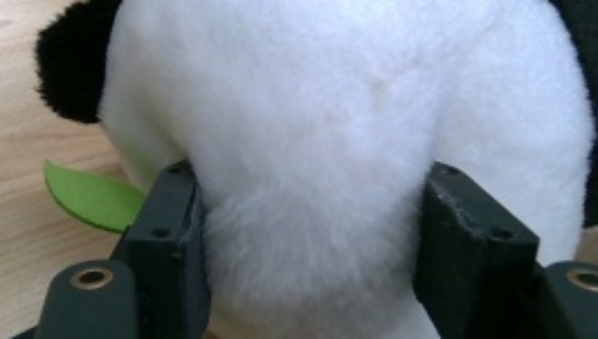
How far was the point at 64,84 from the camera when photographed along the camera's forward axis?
0.439 ft

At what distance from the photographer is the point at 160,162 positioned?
11.4cm

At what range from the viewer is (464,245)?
0.079 metres

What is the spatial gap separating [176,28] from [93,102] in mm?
41

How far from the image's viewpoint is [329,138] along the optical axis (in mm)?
106

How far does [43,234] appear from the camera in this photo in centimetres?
14.7

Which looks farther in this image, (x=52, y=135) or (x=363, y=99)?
(x=52, y=135)

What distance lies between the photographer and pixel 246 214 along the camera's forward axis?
0.098 m

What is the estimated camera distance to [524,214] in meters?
0.114

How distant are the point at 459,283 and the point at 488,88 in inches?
2.22

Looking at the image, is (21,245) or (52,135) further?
(52,135)

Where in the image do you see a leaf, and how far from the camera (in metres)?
(91, 196), 0.150 metres

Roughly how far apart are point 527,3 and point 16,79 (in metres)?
0.171

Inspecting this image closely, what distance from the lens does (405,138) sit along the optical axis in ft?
0.341

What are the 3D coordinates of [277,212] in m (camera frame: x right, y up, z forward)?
(-0.005, -0.009, 0.106)

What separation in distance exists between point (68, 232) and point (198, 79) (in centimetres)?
7.8

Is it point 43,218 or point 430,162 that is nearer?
point 430,162

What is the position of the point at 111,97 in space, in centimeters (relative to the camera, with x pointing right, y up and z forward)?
(-4.6, 1.8, 11.7)
